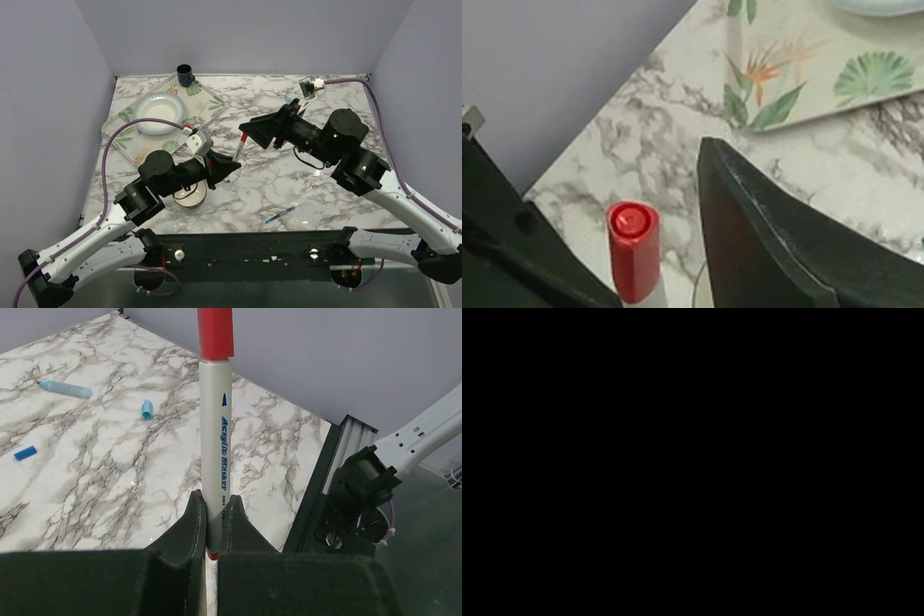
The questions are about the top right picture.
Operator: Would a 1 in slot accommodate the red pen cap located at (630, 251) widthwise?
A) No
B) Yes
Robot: B
